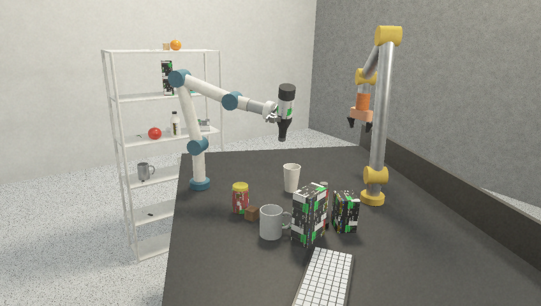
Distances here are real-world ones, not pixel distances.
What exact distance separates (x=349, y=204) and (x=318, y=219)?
0.120 metres

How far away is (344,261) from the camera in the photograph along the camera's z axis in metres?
0.972

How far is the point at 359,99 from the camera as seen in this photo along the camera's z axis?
1.499 metres

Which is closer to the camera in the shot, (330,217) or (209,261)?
(209,261)

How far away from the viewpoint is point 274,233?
1.075 m

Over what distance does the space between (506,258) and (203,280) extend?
920 mm

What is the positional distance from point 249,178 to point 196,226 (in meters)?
0.442

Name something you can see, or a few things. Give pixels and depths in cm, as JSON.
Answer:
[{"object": "mug", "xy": [272, 222], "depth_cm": 106.1}, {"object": "cube", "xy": [251, 213], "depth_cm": 117.9}, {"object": "box", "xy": [309, 214], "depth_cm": 100.7}, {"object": "jar", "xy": [240, 197], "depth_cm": 120.1}]

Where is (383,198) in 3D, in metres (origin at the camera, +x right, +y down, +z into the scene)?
(0.447, 0.181, 1.315)

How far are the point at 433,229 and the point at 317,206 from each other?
461 millimetres

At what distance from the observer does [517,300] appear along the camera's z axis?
86.0 centimetres

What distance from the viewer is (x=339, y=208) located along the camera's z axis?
1.097 metres

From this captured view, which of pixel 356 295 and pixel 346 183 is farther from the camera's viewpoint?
pixel 346 183

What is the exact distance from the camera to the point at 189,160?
1731 millimetres

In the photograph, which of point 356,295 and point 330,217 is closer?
point 356,295

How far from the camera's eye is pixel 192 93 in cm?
216.6

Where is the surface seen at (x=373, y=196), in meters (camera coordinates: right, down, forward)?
(0.411, 0.174, 1.321)

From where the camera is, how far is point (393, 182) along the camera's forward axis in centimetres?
153.8
